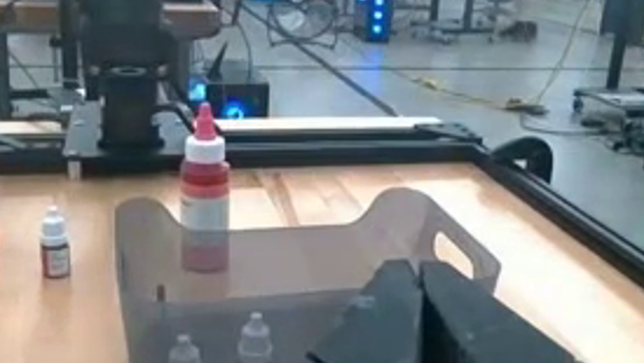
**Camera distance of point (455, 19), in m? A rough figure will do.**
approx. 4.76 m

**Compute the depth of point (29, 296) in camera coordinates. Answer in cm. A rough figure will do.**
approx. 52 cm

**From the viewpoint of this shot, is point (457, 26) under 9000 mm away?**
yes

